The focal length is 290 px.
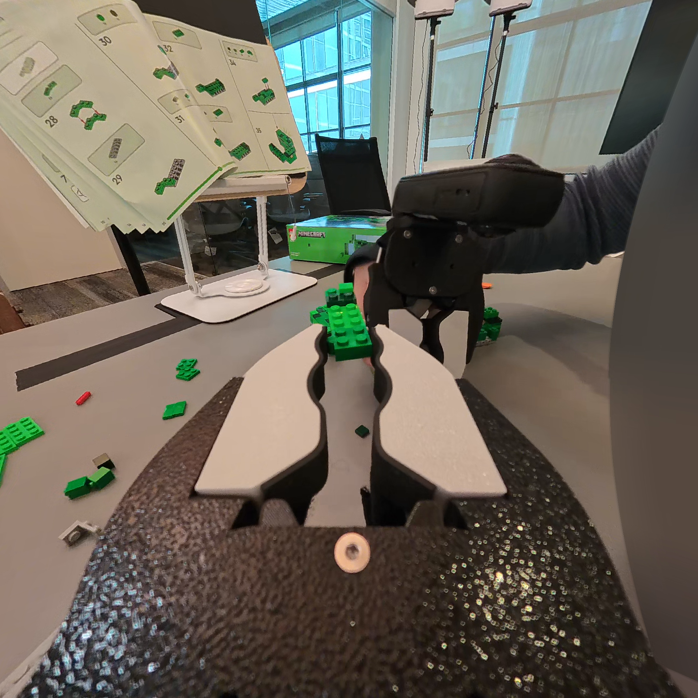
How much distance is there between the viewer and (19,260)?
8.593 feet

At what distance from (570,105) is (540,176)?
459.0 cm

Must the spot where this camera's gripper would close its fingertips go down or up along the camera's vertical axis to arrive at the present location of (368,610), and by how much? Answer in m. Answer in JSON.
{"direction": "down", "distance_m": 0.048}

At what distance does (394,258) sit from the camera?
200 millimetres

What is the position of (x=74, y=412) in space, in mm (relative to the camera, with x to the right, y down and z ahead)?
(-238, 55, 254)

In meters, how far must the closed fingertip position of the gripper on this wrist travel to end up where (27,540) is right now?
0.216

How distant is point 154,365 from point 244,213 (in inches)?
134.34

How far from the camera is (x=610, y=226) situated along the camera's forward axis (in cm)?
27.8

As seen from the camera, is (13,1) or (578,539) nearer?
(578,539)

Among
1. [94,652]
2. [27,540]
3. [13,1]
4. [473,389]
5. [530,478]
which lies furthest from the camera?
[13,1]

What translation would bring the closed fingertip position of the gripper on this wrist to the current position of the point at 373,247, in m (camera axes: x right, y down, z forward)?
(0.018, -0.069, 0.081)

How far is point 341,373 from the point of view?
297mm

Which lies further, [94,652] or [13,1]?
[13,1]

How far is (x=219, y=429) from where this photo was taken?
0.251ft

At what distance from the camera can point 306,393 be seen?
0.290 feet

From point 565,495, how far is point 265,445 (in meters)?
0.068

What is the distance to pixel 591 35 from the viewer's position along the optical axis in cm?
289.4

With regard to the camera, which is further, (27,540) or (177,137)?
(177,137)

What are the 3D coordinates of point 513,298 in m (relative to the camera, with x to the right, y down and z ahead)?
(0.257, -0.079, 0.458)

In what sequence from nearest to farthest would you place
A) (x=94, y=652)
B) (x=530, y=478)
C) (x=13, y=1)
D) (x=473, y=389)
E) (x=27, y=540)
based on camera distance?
1. (x=94, y=652)
2. (x=530, y=478)
3. (x=473, y=389)
4. (x=27, y=540)
5. (x=13, y=1)

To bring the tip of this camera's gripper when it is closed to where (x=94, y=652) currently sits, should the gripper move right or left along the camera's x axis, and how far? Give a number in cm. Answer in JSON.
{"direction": "left", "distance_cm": 3.5}

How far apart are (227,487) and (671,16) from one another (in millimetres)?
3300

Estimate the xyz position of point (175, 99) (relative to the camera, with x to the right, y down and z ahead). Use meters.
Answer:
(-0.187, -0.269, 0.317)

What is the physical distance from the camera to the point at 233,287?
19.60 inches

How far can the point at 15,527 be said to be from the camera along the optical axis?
17.1 centimetres

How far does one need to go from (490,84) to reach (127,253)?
164.68 inches

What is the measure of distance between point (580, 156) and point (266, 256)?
4345 millimetres
